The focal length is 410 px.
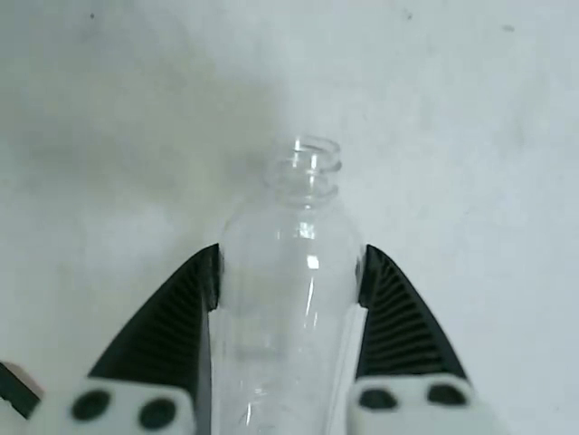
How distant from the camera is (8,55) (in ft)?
0.421

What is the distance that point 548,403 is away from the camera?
176 mm

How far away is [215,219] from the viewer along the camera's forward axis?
0.147 m

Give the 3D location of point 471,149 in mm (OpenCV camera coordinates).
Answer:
(58, -23, 137)

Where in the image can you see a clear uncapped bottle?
[285, 299]

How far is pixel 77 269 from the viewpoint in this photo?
0.509ft

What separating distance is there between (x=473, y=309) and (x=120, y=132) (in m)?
0.144

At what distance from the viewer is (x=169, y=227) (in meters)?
0.148

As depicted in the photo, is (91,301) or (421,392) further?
(91,301)

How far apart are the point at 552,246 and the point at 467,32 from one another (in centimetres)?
8.2

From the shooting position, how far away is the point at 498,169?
0.139 metres

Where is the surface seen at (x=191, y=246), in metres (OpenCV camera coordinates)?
(-0.040, 0.010, 0.151)

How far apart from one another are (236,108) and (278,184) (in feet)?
0.093

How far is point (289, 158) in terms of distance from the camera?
5.40 inches

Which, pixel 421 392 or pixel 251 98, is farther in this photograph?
pixel 251 98

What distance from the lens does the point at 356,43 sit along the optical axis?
12.6 centimetres

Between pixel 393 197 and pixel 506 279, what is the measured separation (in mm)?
55

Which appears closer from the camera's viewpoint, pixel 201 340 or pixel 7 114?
pixel 201 340
